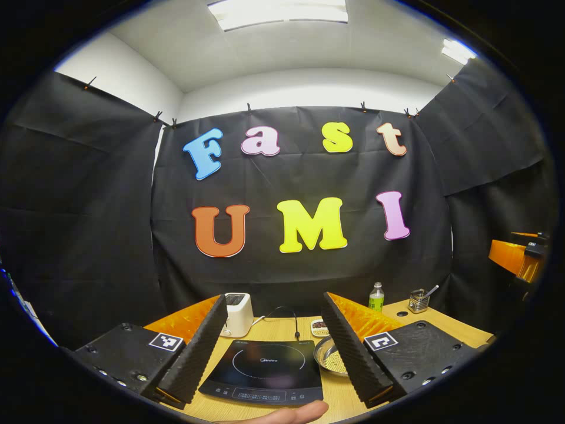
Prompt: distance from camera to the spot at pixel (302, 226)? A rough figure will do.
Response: 36 inches

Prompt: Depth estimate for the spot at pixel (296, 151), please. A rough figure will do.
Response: 39 inches

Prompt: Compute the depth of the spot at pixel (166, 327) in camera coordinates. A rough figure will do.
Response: 3 inches

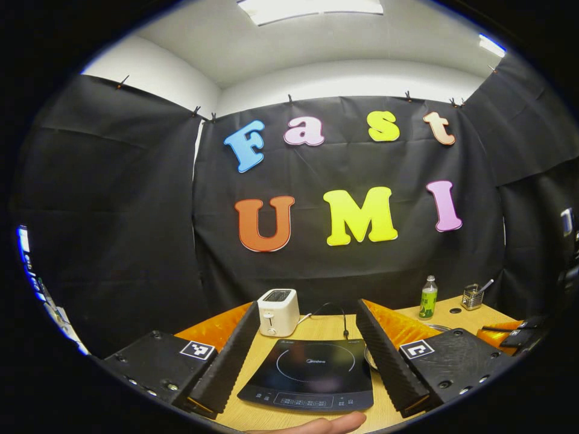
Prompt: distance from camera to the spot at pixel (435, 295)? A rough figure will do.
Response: 18 inches

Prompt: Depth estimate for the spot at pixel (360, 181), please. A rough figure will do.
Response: 35 inches

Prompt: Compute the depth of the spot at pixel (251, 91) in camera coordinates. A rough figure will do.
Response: 67 inches

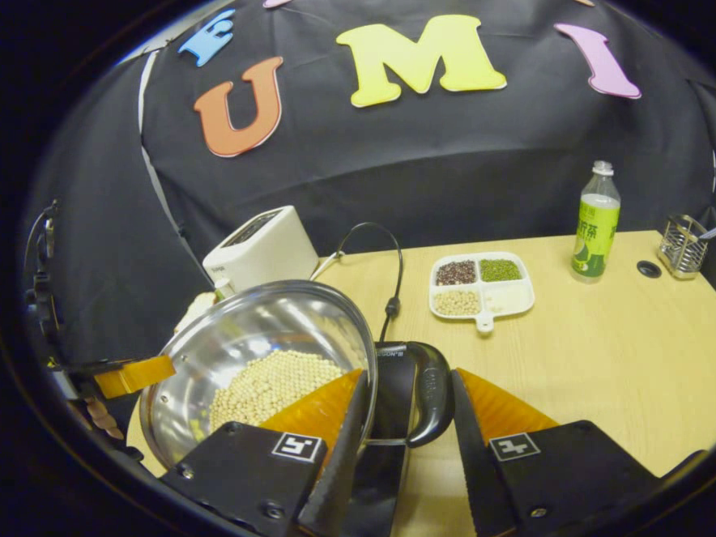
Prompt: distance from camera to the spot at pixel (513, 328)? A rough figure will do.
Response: 11 inches

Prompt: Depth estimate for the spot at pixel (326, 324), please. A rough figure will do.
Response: 9 inches

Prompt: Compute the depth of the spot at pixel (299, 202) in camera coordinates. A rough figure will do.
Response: 26 inches

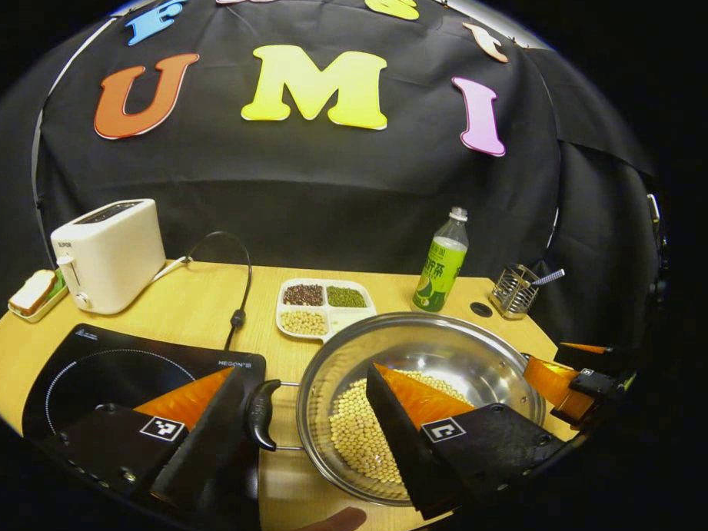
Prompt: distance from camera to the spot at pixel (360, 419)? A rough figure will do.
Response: 7 inches

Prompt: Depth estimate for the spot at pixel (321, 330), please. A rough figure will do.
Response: 12 inches

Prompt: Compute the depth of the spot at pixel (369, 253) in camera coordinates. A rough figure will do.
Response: 25 inches

